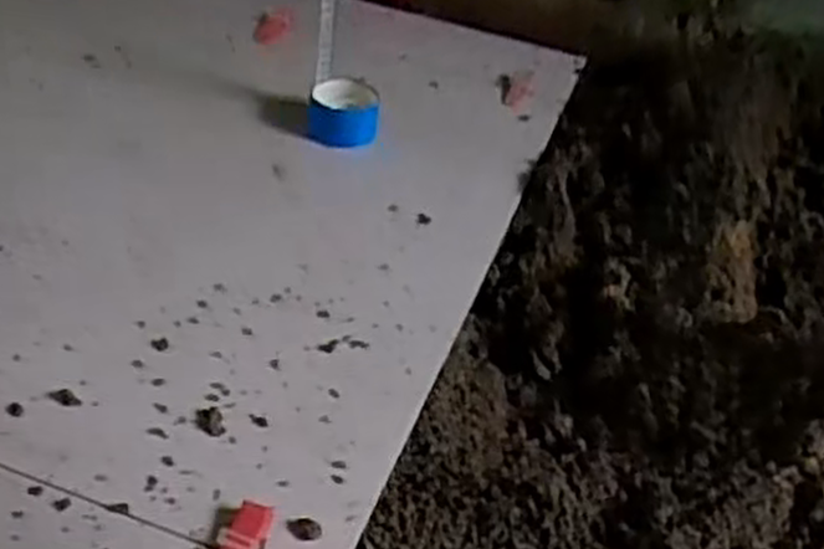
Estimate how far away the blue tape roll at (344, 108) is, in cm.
104.9
